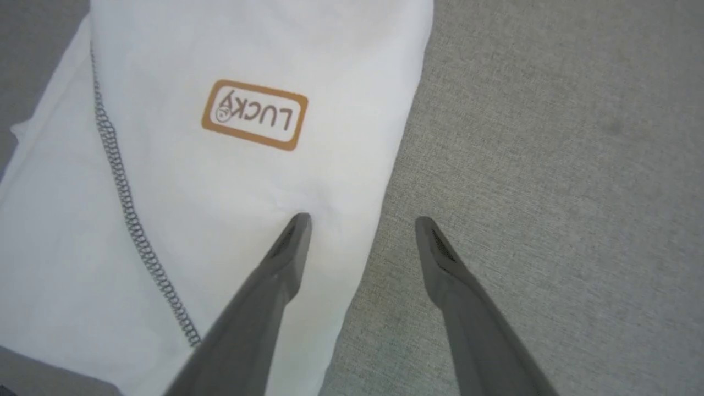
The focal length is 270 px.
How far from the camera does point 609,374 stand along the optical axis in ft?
0.426

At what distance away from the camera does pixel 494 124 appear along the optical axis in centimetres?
14.5

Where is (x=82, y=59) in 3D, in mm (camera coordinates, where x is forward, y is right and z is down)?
(149, -158, -80)

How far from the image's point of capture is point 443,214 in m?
0.139

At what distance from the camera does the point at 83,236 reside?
0.133 meters

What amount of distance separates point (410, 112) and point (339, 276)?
9.2cm

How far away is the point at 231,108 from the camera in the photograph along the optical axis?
0.428 feet

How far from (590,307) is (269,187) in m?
0.172

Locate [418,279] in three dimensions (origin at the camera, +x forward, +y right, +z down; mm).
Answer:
(135, 33, 41)

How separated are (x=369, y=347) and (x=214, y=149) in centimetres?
12.3

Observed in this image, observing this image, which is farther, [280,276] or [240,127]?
[240,127]

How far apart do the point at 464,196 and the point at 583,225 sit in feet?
0.214

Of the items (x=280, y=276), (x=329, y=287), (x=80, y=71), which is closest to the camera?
(x=280, y=276)

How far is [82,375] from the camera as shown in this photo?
0.409 feet

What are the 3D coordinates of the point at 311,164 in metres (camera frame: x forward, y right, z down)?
(0.122, -0.019, -0.014)

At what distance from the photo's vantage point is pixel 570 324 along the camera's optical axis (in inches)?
5.24

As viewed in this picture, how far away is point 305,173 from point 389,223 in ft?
0.162

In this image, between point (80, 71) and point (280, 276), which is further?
point (80, 71)

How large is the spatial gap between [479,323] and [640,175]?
0.156m

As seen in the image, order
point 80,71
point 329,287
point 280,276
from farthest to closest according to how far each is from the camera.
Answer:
point 80,71 → point 329,287 → point 280,276

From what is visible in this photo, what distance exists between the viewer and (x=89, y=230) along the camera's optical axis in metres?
0.133

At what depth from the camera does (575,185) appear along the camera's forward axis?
0.465 ft

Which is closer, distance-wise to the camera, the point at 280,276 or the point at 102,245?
the point at 280,276
